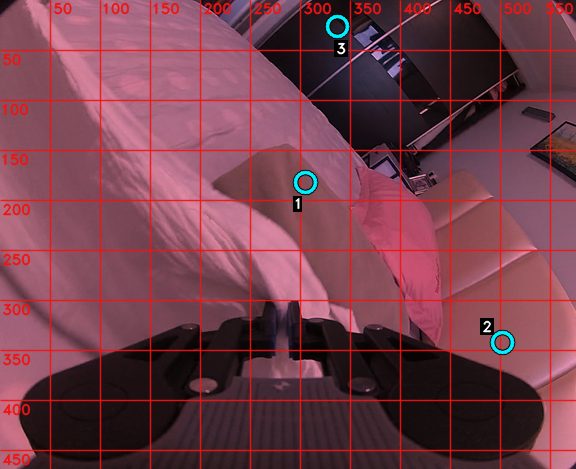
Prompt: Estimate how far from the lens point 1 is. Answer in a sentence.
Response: Point 1 sits about 50.9cm away.

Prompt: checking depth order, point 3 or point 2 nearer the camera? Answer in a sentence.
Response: It's point 2.

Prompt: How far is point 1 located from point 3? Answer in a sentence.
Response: That's roughly 211.7cm.

